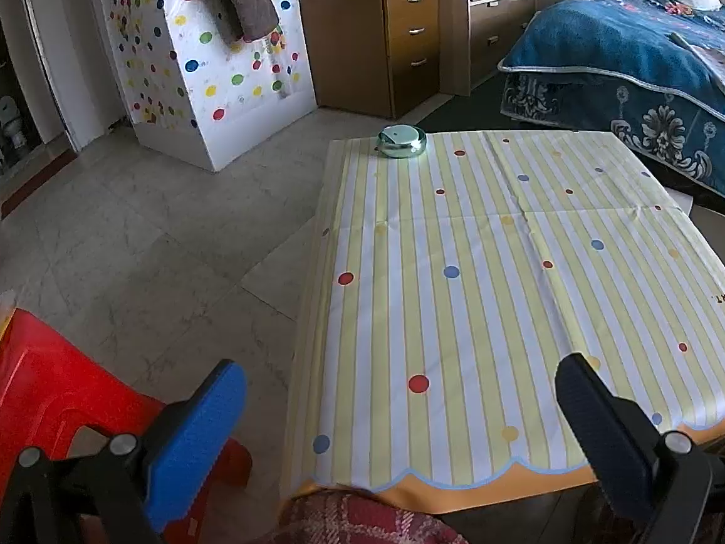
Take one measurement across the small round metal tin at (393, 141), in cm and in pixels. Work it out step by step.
Actual size ≈ 6.8 cm
Edge pixels: (376, 141), (426, 141)
Size in pixels = 426 - 376 = 50 px
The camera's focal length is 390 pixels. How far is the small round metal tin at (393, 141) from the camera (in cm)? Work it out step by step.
Depth = focal length × actual size / size in pixels = 390 × 6.8 / 50 = 53.0 cm
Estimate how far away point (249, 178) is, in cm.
132.4
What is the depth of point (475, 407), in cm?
25.6
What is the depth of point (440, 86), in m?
1.684
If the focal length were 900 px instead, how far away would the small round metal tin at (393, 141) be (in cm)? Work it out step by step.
Depth = focal length × actual size / size in pixels = 900 × 6.8 / 50 = 122.4 cm
